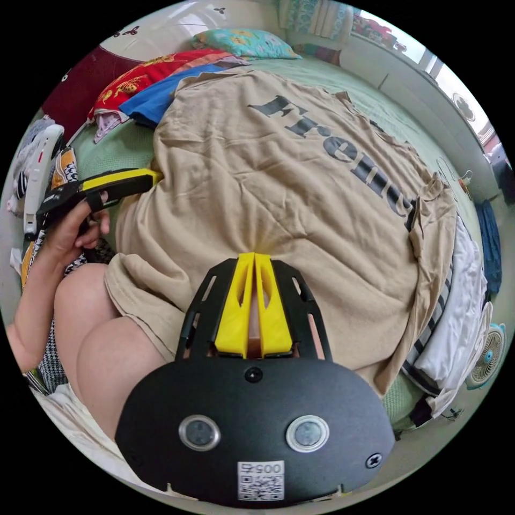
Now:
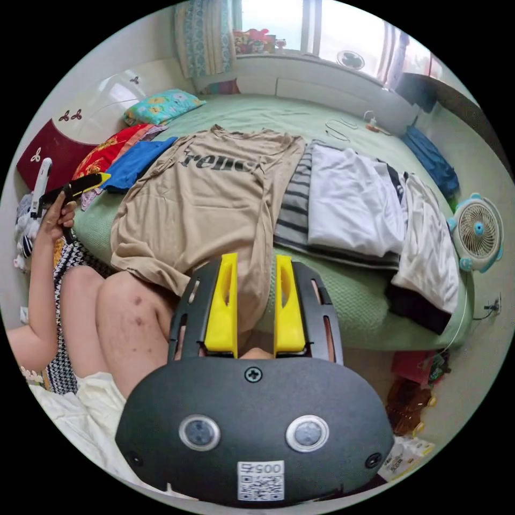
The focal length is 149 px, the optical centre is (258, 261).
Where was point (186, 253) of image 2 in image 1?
hidden
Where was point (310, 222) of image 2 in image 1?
[431, 348]
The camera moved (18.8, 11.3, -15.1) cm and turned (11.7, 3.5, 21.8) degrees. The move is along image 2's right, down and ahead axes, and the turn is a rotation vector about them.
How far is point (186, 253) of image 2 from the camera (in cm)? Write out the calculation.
In image 1: hidden, so can't triangulate
Estimated depth ≈ 25.8 cm
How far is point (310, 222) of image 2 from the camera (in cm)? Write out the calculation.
In image 1: (431, 348)
Lens distortion: too large to triangulate
Estimated depth ≈ 24.8 cm
